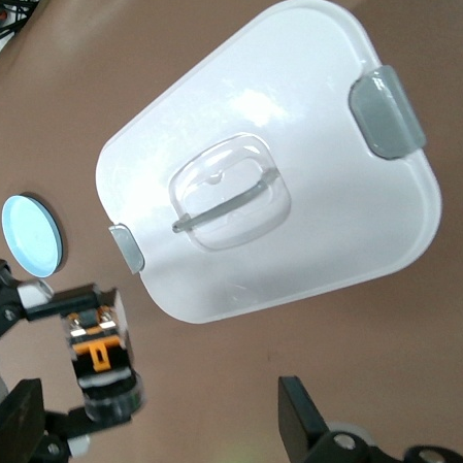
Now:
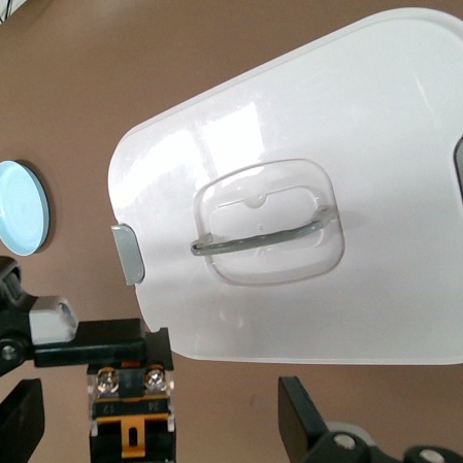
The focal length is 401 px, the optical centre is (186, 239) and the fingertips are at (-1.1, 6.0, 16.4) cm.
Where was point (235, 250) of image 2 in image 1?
[208, 220]
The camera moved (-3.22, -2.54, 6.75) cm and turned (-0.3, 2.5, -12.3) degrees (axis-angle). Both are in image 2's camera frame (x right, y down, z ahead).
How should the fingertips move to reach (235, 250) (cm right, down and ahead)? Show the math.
Match in image 1: (208, 220)
Lens distortion: small
Without the rotation = (208, 220) rotated by (0.3, -2.5, 12.3) degrees = (194, 221)
Disparity in x = 194 - 235 = -41 px
Pixels from centre = 194 - 186 = 8 px
Depth = (focal length × move right - pixels from centre × move ahead) / disparity = (401 × (-3.22) - 8 × 6.75) / (-41) = (-1291.22 - 54) / (-41) = -1345.22 / (-41) = 32.8 cm
Right of the camera = (x - centre x) × depth / focal length = (235 - 186) × 32.8 / 401 = 4.0 cm
Down from the camera = (y - centre y) × depth / focal length = (250 - 239) × 32.8 / 401 = 0.9 cm
From the fingertips = (right, down, depth) - fingertips = (4.0, 0.9, 32.8) - (-1.1, 6.0, 16.4) = (5.1, -5.1, 16.4) cm
Between the fingers? no
